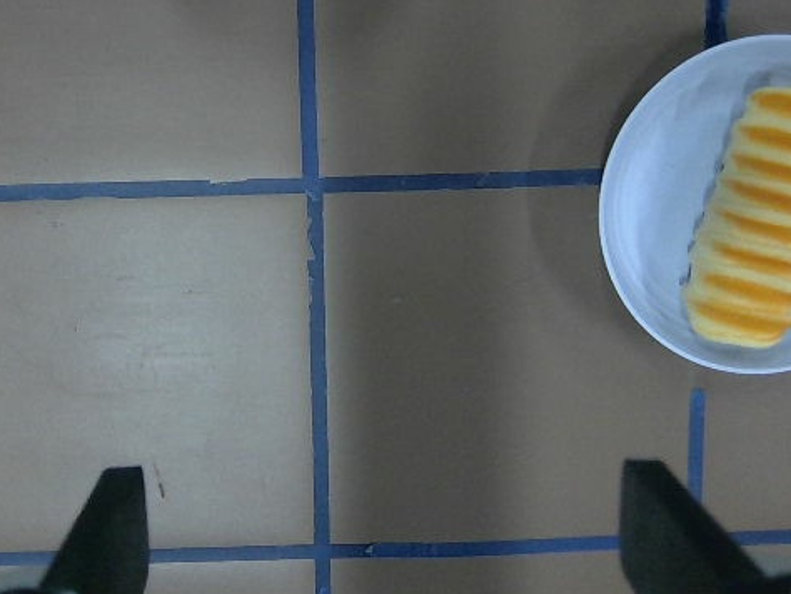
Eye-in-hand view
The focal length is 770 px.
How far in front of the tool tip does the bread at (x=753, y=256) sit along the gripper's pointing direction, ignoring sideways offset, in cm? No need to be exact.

28 centimeters

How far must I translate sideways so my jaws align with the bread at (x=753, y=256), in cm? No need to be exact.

23 centimeters right

